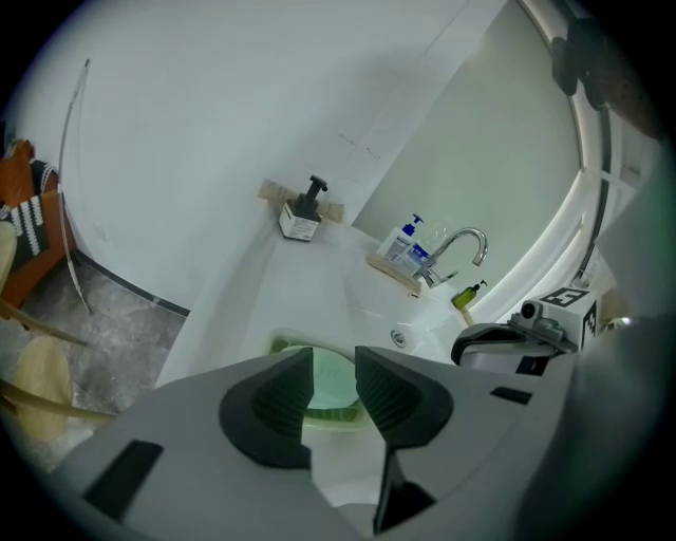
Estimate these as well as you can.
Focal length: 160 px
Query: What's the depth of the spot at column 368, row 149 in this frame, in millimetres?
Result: The depth of the spot at column 368, row 149 is 327 millimeters.
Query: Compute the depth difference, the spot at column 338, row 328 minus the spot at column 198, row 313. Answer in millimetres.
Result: The additional distance from the camera to the spot at column 338, row 328, beyond the spot at column 198, row 313, is 118 millimeters.
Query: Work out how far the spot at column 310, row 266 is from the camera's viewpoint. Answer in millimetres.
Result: Relative to the camera, the spot at column 310, row 266 sits at a depth of 312 millimeters.
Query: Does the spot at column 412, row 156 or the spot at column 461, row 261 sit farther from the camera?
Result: In terms of distance to the camera, between the spot at column 412, row 156 and the spot at column 461, row 261 the larger belongs to the spot at column 461, row 261.
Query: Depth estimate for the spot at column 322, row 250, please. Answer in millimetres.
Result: From the viewpoint of this photo, the spot at column 322, row 250 is 375 millimeters away.
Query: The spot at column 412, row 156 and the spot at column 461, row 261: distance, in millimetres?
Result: Going straight from the spot at column 412, row 156 to the spot at column 461, row 261 covers 603 millimeters.
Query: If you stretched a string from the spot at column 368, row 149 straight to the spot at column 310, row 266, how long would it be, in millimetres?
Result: The spot at column 368, row 149 and the spot at column 310, row 266 are 314 millimeters apart.
